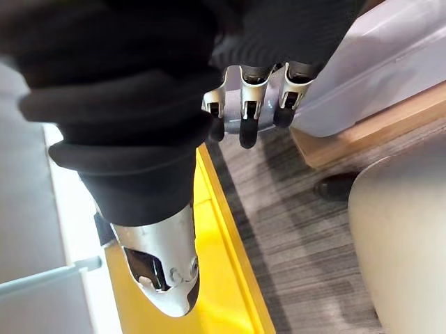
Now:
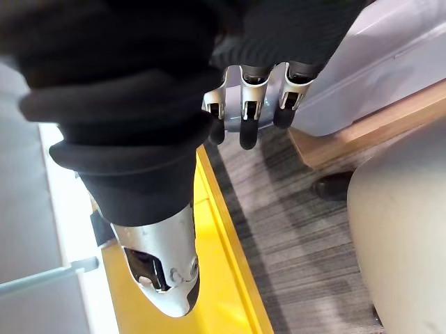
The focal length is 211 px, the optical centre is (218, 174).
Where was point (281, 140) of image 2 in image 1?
[283, 141]
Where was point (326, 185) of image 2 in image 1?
[329, 186]
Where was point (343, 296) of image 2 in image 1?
[345, 296]
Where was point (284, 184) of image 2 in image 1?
[287, 184]
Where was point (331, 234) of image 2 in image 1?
[334, 234]
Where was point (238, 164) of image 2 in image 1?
[240, 164]
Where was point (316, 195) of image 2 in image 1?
[319, 195]
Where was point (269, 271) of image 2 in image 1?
[271, 271]
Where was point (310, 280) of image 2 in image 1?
[312, 280]
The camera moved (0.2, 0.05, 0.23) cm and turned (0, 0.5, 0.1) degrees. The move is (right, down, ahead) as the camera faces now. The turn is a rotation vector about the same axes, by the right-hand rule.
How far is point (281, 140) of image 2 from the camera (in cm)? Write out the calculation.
Same point in image 1: (283, 141)
Lens distortion: small
With the camera's turn undone = (283, 141) rotated by (0, -0.5, -0.1) degrees = (281, 141)
Shift in y = 141 - 140 = 1 px, too small to triangulate
Estimated depth ≈ 61.2 cm
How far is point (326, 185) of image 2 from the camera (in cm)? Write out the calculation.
Same point in image 1: (329, 186)
Lens distortion: small
With the camera's turn undone = (329, 186) rotated by (0, -0.5, -0.1) degrees = (327, 186)
Shift in x = 327 - 326 = 1 px, too small to triangulate
Estimated depth ≈ 53.6 cm
